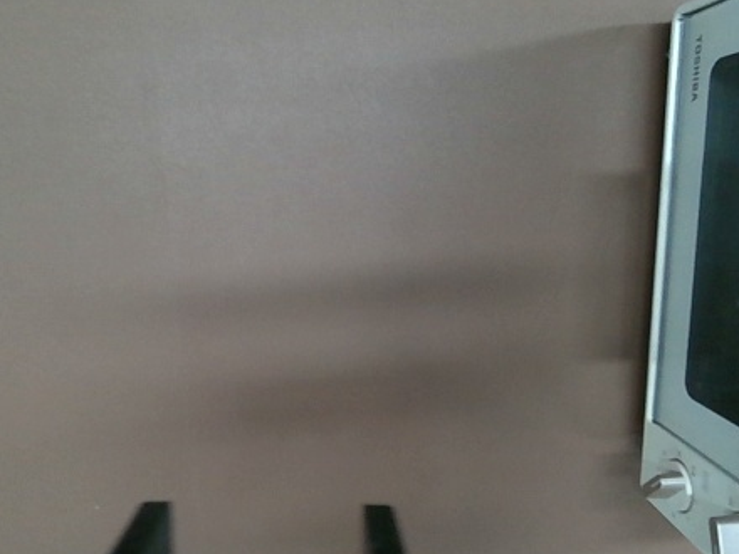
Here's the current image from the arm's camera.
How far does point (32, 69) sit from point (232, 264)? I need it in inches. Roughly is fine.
About 8 inches, straight-line.
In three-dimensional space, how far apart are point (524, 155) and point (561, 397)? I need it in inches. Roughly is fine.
roughly 8 inches
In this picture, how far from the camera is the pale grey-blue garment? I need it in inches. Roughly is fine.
I can't see the pale grey-blue garment here.
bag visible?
No.
